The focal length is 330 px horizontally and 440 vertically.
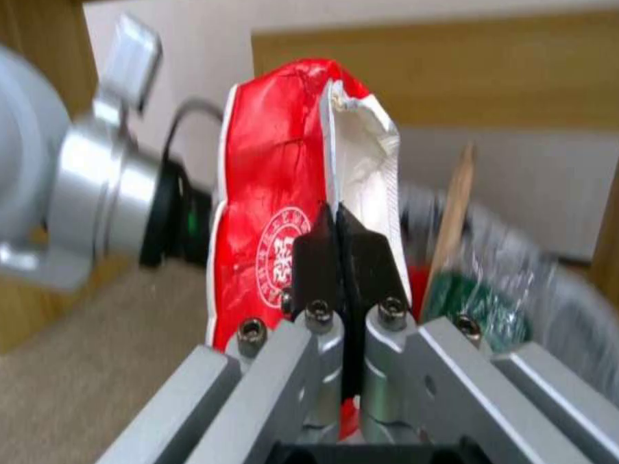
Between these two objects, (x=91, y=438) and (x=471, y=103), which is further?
(x=91, y=438)

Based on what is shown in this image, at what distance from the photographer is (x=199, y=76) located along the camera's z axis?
1.102 meters

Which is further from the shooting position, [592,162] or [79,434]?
[592,162]

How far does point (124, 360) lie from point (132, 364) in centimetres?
2.5

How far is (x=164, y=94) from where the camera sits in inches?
46.21

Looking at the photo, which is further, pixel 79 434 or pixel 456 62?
pixel 79 434

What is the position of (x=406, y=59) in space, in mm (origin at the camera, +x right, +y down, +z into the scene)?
(121, -162, 413)

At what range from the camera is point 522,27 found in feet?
1.179

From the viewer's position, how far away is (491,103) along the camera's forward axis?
392mm

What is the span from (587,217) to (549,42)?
0.695 m

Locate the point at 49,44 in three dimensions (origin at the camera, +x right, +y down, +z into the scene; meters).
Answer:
(-0.627, -0.340, 0.783)

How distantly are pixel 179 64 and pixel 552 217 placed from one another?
3.862 feet

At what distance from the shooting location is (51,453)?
587 millimetres

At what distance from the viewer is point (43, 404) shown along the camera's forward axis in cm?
66.5

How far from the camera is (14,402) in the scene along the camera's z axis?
0.674 m

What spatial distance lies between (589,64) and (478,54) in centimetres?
10.6

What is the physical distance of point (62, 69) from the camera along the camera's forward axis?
81.4 cm

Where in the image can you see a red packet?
(275,207)
